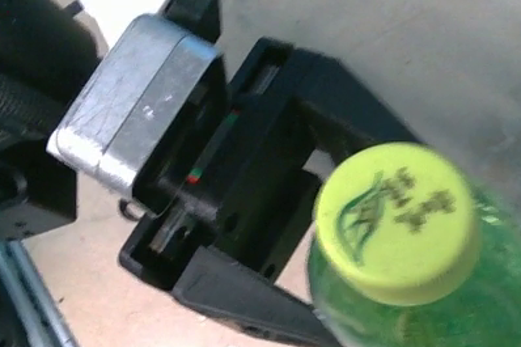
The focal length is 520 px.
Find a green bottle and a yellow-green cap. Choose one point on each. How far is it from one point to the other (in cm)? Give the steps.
Green bottle: pixel (432, 284), depth ≈ 9.2 cm
Yellow-green cap: pixel (397, 225), depth ≈ 9.4 cm
Offset in the image plane ≈ 1.2 cm
Depth offset = 9.4 - 9.2 = 0.2 cm
Distance = √(offset in the image plane² + depth offset²) = √(1.2² + 0.2²) = 1.2 cm
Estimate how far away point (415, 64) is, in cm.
34.4
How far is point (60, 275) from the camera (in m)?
0.418
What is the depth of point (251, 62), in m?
0.189
